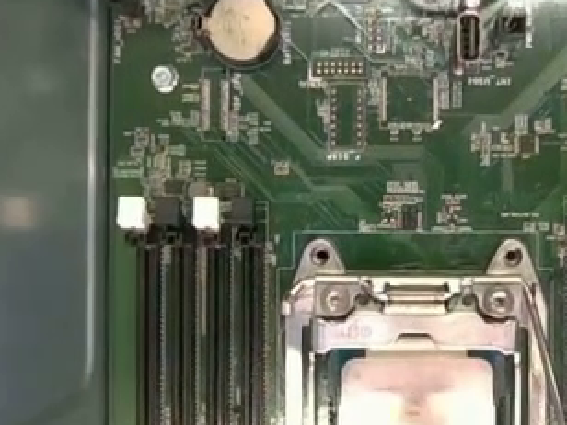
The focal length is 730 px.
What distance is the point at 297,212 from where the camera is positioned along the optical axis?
21.5 centimetres

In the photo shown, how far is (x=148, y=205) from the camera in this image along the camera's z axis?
0.21 m

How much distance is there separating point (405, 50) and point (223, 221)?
0.07 meters

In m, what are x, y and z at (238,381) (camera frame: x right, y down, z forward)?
(-0.013, 0.049, 0.216)

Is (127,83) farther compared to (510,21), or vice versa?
(127,83)

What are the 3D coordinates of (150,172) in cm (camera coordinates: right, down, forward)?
(-3.9, -1.2, 22.2)

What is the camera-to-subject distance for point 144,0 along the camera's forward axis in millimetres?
223

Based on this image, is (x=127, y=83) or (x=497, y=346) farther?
(x=127, y=83)

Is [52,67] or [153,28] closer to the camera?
[52,67]

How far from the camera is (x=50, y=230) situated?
7.68 inches

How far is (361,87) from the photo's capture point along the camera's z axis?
0.698 ft

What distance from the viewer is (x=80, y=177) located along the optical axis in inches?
8.33

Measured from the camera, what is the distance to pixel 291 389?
21.3 cm

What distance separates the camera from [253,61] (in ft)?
0.70

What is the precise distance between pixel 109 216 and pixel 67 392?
5.1 cm

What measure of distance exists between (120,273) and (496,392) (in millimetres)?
114

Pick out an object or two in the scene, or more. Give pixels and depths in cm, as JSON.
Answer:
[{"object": "cpu", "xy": [418, 403], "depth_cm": 20.1}, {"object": "cover", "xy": [407, 300], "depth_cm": 20.4}]

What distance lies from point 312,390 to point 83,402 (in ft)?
0.21
